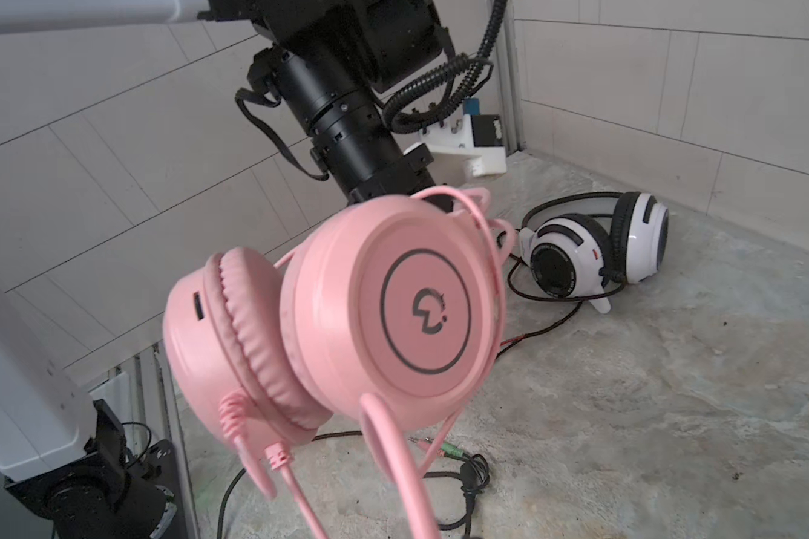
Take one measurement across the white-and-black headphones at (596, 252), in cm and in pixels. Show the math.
Actual span ~ 15.9 cm
Opposite edges: (522, 254), (664, 251)
Span in pixels = sqrt((664 - 522)**2 + (254 - 251)**2) = 142 px
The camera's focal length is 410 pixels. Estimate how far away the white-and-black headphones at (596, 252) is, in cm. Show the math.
Depth = focal length * actual span / span in pixels = 410 * 15.9 / 142 = 45.9 cm
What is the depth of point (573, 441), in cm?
40.1
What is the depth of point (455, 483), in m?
0.402
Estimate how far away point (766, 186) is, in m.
0.508
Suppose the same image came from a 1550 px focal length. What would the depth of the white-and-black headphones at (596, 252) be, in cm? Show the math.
Depth = focal length * actual span / span in pixels = 1550 * 15.9 / 142 = 173.6 cm
